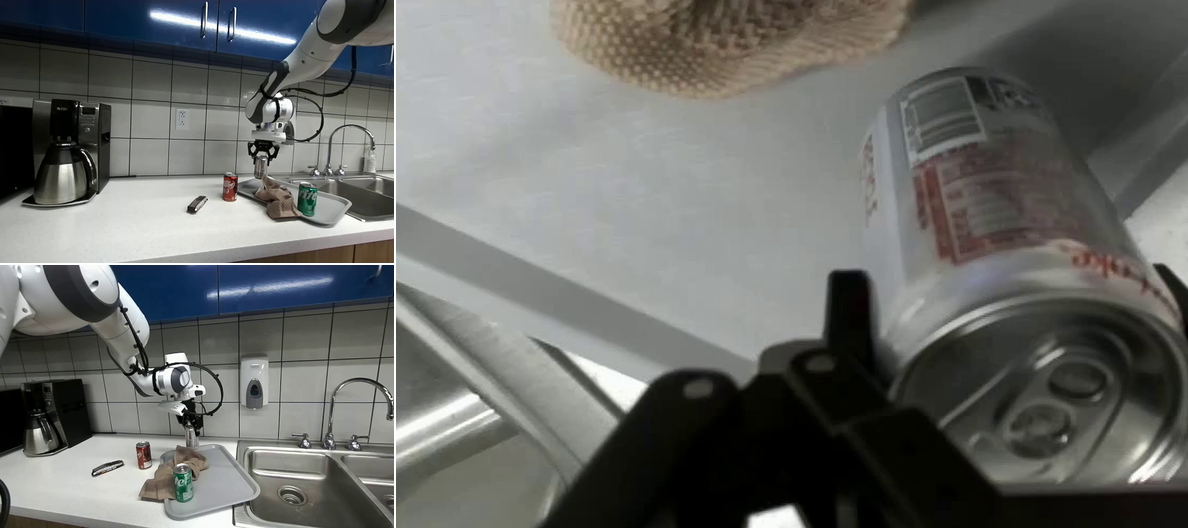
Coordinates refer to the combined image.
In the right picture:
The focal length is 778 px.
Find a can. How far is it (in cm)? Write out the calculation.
Location: (992, 185)
Edge pixels: (890, 377), (1123, 223)
Size in the image = sqrt((1123 - 890)^2 + (377 - 223)^2) = 279 px
True size: about 5.3 cm
Depth = focal length * true size / size in the image = 778 * 5.3 / 279 = 14.8 cm
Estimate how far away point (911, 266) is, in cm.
14.3
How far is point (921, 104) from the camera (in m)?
0.185
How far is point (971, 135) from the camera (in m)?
0.166
